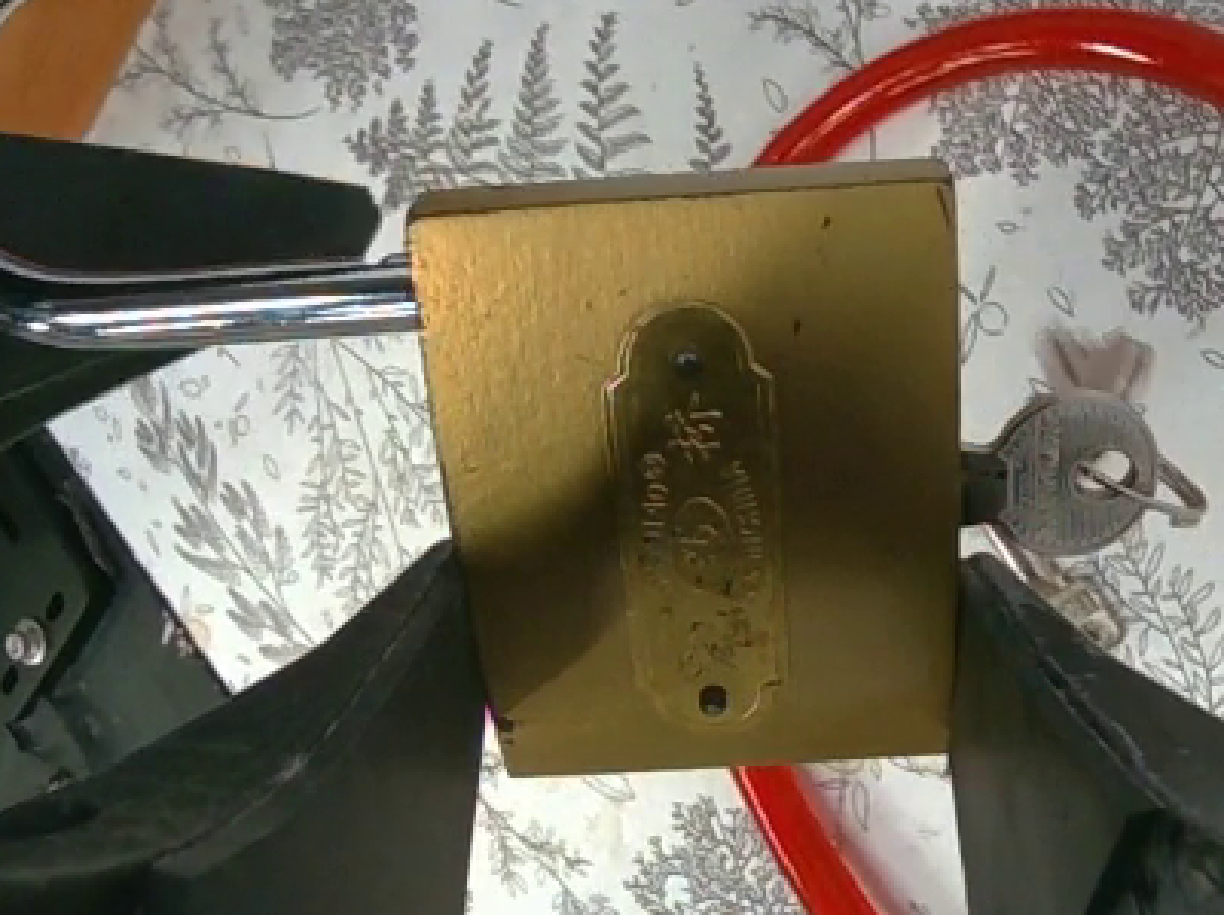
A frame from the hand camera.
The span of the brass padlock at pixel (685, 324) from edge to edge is 4.9 cm.
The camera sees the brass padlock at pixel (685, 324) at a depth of 12.1 cm.
